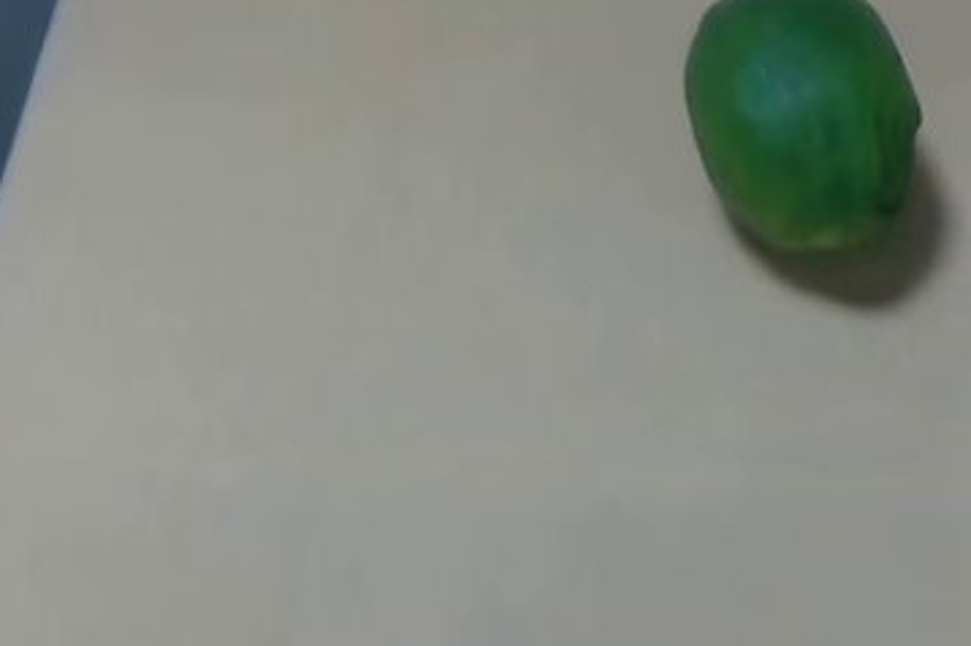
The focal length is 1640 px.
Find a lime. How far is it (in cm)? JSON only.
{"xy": [804, 109], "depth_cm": 40.6}
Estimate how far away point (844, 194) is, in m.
0.41
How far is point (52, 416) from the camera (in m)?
0.45
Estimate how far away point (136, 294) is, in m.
0.47
